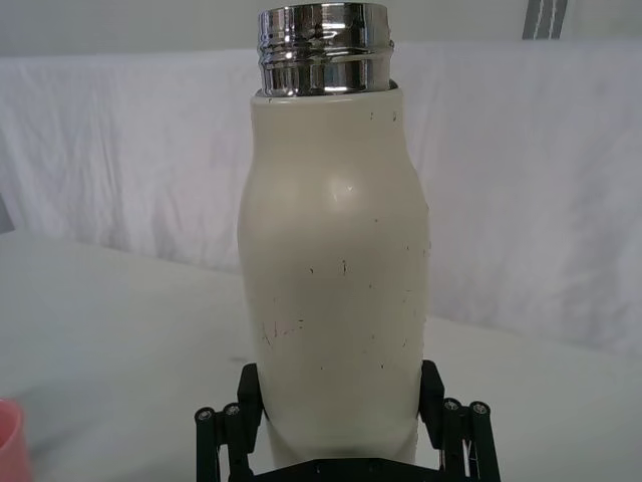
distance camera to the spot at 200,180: 62.1 cm
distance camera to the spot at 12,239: 71.8 cm
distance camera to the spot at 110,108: 64.3 cm
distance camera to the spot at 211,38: 70.1 cm
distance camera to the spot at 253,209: 12.3 cm
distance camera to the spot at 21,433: 21.5 cm
